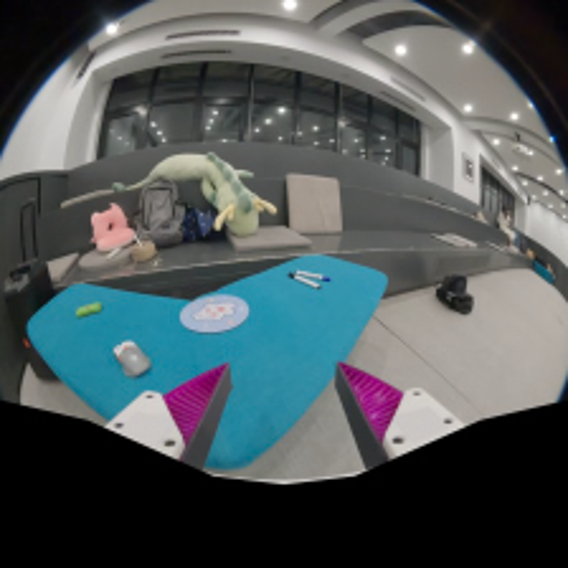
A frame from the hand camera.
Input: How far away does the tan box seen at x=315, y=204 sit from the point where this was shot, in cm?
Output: 164.5 cm
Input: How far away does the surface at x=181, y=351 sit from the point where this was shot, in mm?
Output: 456 mm
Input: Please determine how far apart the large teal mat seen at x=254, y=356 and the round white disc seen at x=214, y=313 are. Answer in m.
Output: 0.207 m
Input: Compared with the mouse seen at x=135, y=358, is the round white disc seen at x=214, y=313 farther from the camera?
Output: yes
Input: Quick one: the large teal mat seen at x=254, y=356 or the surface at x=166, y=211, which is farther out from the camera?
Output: the surface at x=166, y=211
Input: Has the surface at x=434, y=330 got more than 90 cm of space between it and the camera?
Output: yes
